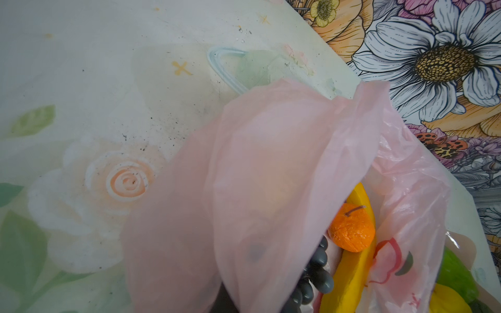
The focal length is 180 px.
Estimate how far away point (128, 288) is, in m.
0.129
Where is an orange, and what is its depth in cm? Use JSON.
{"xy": [352, 229], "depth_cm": 20.6}
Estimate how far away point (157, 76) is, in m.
0.193
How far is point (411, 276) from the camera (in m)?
0.184
